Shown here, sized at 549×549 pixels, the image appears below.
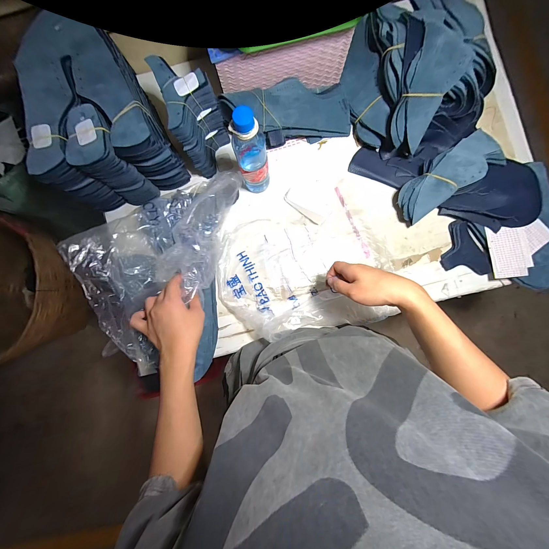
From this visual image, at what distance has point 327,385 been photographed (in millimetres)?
284

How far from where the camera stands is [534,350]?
125.3cm

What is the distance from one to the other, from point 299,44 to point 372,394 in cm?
58.7

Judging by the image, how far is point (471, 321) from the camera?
1.310 meters

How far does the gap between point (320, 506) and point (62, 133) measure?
0.638 m

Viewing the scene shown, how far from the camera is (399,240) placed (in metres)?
0.545

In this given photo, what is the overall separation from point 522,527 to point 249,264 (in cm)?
48.9

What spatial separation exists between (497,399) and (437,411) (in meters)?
0.134

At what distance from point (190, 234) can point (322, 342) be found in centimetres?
31.4

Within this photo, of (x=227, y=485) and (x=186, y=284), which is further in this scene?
(x=186, y=284)

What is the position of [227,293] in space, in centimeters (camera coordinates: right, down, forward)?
(-10.8, 4.3, 54.6)

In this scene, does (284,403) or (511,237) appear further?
(511,237)

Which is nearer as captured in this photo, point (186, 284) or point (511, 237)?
point (186, 284)

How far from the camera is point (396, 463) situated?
18.7cm

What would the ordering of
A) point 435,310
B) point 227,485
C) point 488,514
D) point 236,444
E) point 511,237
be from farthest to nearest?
point 511,237 > point 435,310 > point 236,444 > point 227,485 > point 488,514

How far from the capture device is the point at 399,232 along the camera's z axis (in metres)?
0.548

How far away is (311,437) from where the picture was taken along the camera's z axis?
9.49 inches

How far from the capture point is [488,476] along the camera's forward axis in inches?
6.86

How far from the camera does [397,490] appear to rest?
0.560ft

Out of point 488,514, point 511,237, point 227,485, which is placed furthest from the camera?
point 511,237

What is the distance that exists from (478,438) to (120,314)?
1.591ft

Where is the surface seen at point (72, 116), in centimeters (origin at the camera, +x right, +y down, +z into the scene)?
(-35.7, -27.9, 42.0)

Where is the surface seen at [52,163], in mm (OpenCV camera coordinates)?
(-390, -194, 416)
